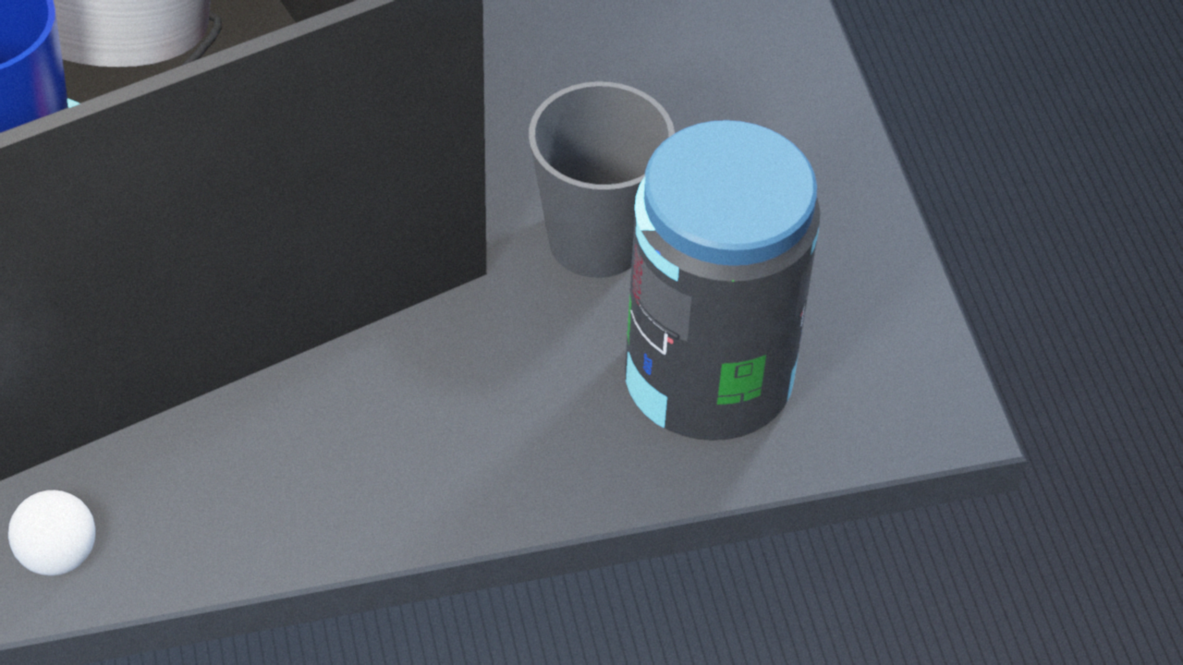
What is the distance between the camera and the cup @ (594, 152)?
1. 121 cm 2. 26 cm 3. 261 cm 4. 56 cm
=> 1
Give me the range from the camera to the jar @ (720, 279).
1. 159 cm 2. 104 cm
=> 2
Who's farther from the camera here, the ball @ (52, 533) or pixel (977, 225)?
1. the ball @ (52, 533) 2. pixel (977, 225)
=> 2
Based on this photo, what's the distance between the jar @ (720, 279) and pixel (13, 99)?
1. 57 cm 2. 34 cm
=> 2
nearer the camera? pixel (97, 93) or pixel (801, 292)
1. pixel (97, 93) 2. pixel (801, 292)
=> 2
